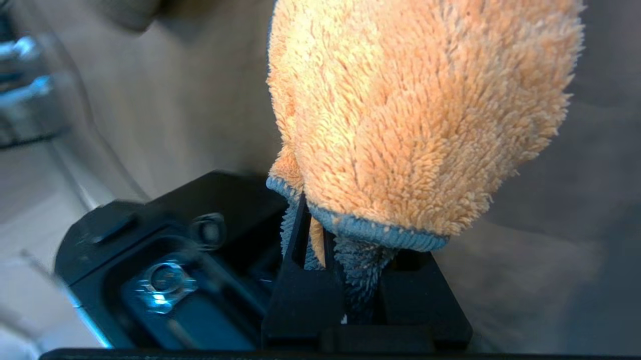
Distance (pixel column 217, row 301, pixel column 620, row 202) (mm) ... 257
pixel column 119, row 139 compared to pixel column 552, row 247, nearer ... pixel column 552, row 247
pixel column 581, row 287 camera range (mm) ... 235
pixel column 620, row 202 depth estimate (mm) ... 190
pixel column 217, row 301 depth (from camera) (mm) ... 214
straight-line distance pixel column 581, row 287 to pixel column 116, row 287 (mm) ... 326
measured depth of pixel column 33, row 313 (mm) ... 1790
